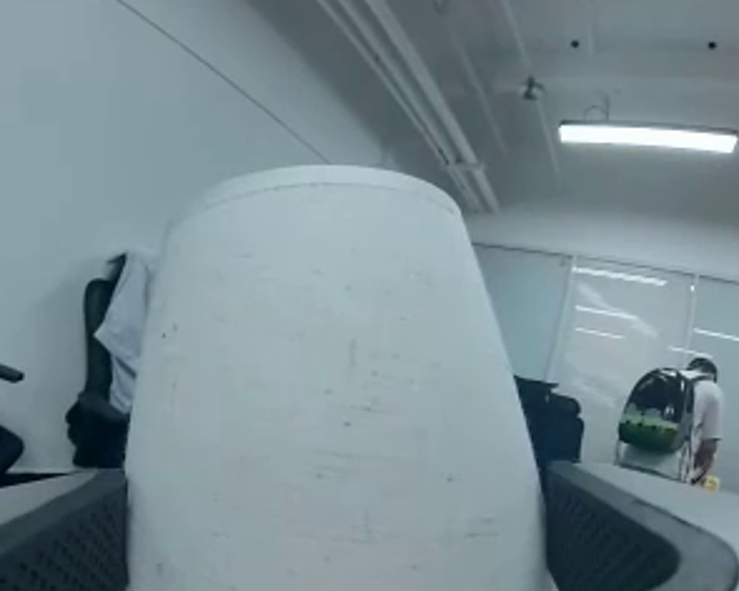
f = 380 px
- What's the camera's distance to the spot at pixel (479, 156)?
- 392.7 cm
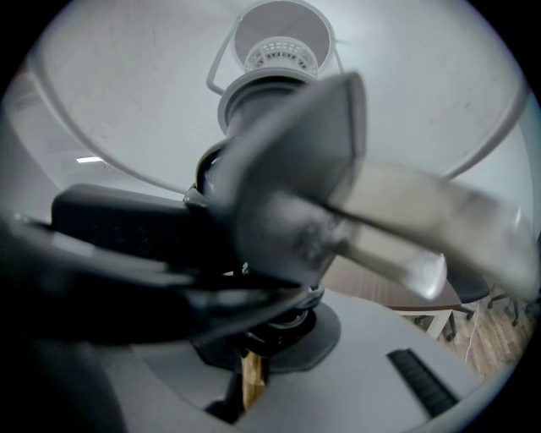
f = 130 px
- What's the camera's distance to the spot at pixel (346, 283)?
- 59.5 cm
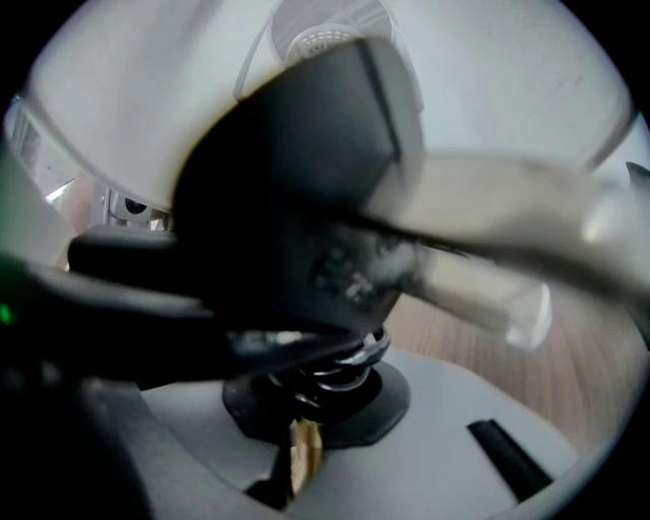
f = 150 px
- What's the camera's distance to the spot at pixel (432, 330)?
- 20.2 cm
